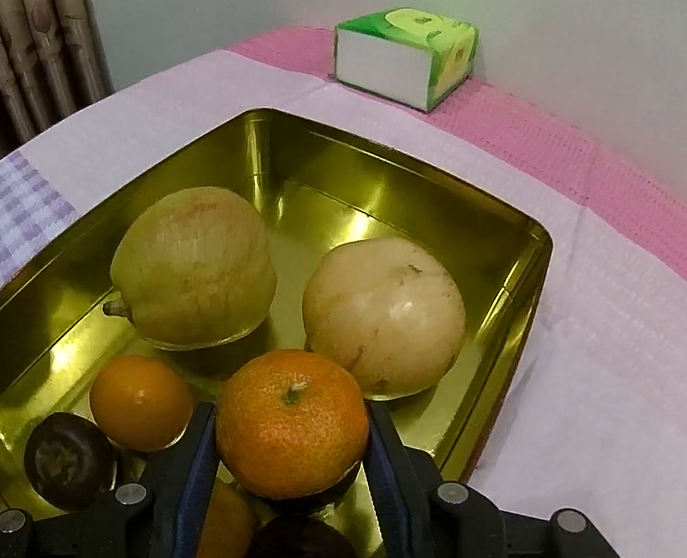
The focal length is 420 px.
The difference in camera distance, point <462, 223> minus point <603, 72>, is -10.6 centimeters.
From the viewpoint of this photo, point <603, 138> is 34.1 centimeters away.
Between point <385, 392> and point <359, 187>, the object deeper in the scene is point <359, 187>.
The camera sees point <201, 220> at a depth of 13.4 centimeters.
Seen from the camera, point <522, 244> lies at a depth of 18.1 centimeters.
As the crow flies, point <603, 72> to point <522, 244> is 27.7 centimeters.
